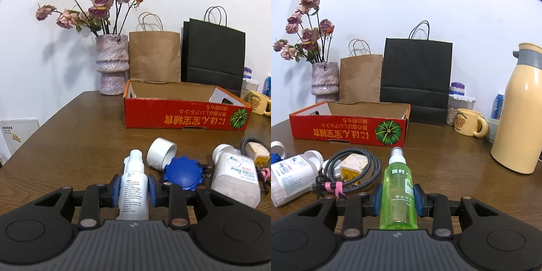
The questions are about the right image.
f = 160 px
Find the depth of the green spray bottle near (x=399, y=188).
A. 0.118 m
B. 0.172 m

A.

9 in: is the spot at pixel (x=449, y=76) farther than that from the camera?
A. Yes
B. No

A.

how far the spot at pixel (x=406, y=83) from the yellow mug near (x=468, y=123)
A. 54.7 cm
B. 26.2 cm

B.

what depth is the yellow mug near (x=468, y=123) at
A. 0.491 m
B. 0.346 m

A.

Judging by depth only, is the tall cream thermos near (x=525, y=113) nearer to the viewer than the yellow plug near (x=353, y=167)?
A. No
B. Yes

A.

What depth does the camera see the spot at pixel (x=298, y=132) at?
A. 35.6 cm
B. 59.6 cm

A.

